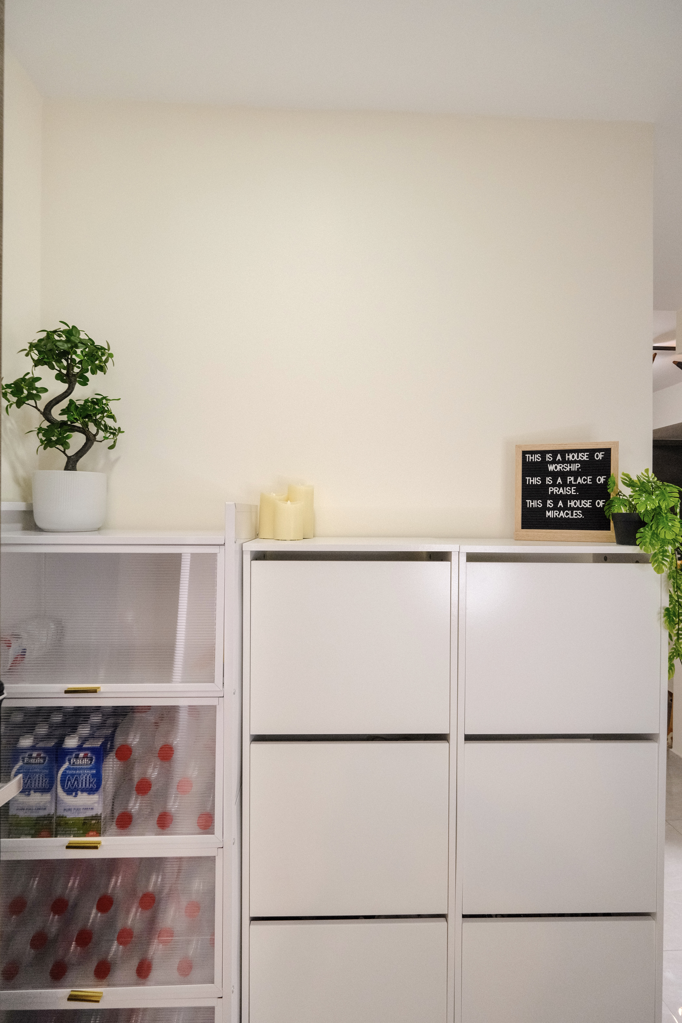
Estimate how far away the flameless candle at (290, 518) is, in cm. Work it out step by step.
Edge pixels: (288, 500), (288, 540)
Actual span ≈ 10.1 cm
Apparent span = 540 − 500 = 40 px
Focal length ≈ 430 px
Distance from the camera = focal length × actual span ÷ apparent span = 430 × 10.1 ÷ 40 = 108.6 cm
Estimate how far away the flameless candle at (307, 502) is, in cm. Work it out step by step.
Edge pixels: (303, 485), (303, 537)
Actual span ≈ 14.8 cm
Apparent span = 537 − 485 = 52 px
Distance from the camera = focal length × actual span ÷ apparent span = 430 × 14.8 ÷ 52 = 122.4 cm
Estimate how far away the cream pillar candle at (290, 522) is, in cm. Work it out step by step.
Edge pixels: (288, 500), (288, 540)
Actual span ≈ 10.1 cm
Apparent span = 540 − 500 = 40 px
Distance from the camera = focal length × actual span ÷ apparent span = 430 × 10.1 ÷ 40 = 108.6 cm
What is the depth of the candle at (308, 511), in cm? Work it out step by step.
Edge pixels: (302, 485), (303, 537)
Actual span ≈ 14.8 cm
Apparent span = √((303 − 302)² + (537 − 485)²) = 52 px
Distance from the camera = focal length × actual span ÷ apparent span = 430 × 14.8 ÷ 52 = 122.4 cm
